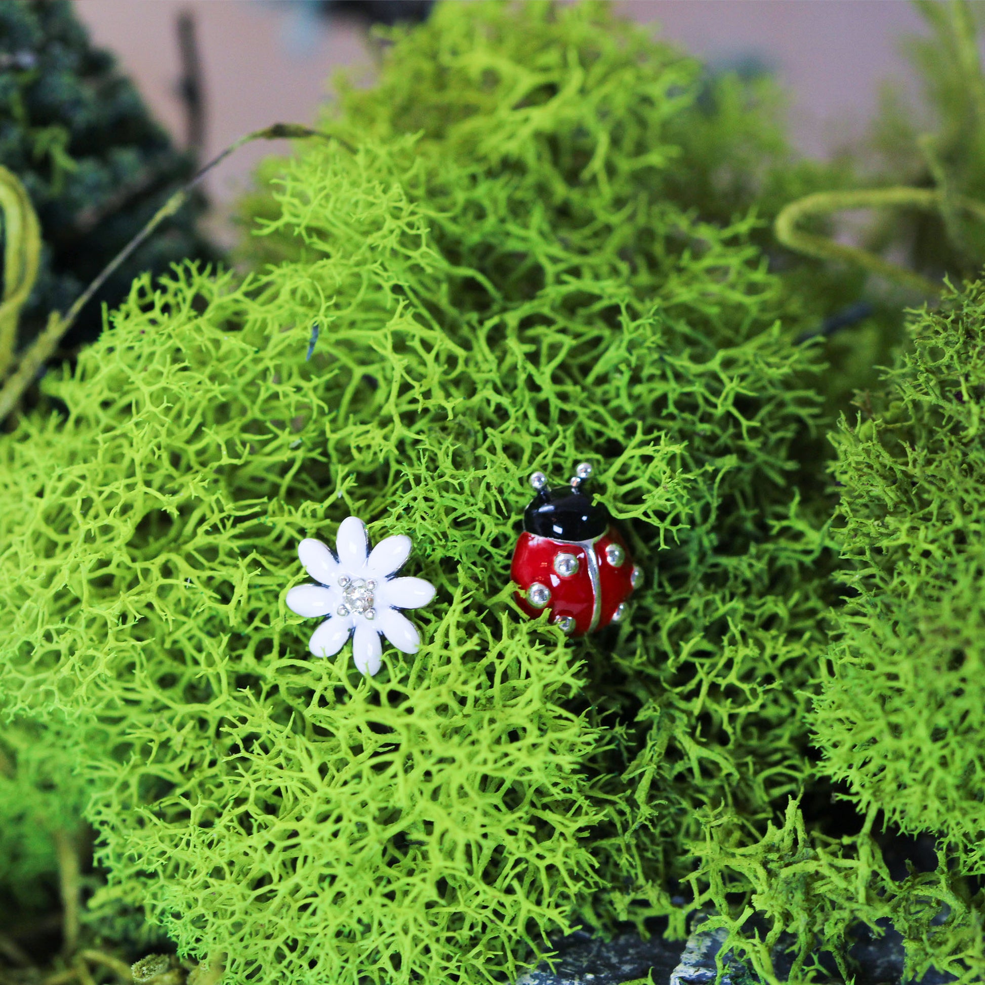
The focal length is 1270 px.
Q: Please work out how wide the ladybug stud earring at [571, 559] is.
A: 8 millimetres
